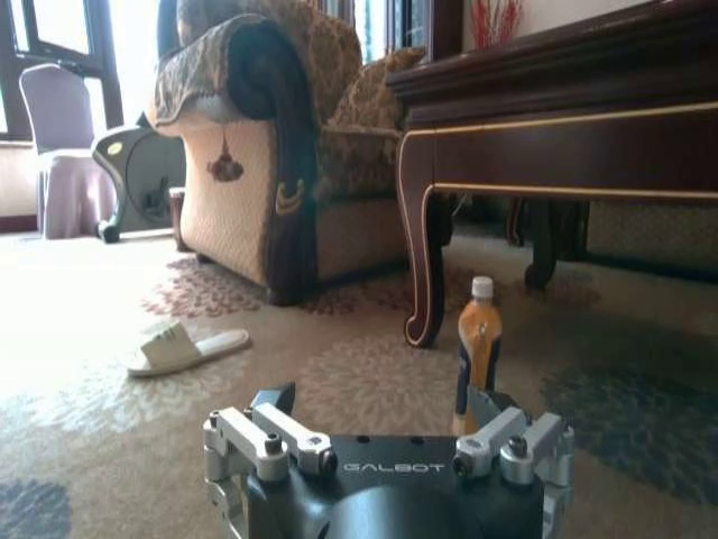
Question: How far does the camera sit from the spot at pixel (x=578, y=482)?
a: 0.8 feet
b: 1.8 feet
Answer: b: 1.8 feet

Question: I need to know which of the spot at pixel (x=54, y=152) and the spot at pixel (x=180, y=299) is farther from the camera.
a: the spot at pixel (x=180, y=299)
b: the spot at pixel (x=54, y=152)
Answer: b: the spot at pixel (x=54, y=152)

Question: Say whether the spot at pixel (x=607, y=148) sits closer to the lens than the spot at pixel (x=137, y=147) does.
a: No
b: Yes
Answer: b: Yes

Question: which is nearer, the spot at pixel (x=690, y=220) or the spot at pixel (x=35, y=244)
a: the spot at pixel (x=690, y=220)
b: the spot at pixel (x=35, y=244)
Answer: a: the spot at pixel (x=690, y=220)

